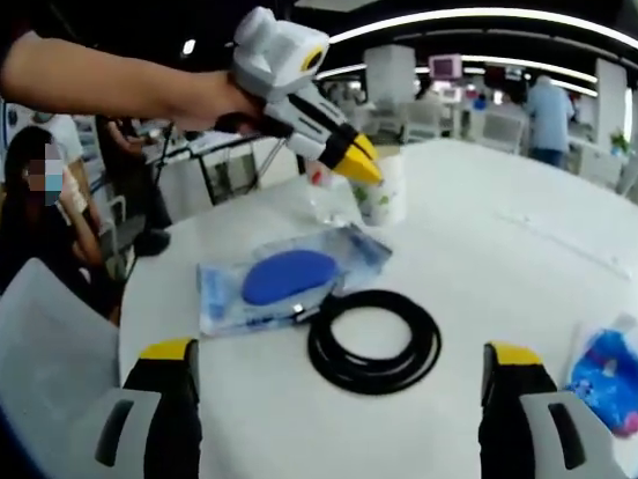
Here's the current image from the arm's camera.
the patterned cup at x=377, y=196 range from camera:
25.4 centimetres
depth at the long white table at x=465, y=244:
28.4 centimetres
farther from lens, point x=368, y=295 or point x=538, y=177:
point x=538, y=177
